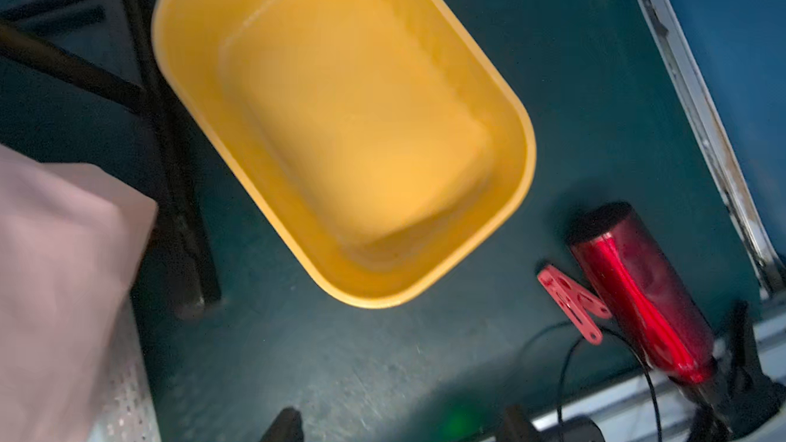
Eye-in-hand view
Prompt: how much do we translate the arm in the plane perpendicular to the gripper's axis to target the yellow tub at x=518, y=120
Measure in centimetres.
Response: right 8.0, up 2.3

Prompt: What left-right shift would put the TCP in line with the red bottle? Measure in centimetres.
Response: right 16.6

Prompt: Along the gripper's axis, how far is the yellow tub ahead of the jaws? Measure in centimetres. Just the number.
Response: 19.0

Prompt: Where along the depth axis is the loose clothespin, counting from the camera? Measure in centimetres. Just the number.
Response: 30.5

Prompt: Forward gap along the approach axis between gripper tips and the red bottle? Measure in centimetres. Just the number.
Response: 15.5

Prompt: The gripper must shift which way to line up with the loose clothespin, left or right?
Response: right

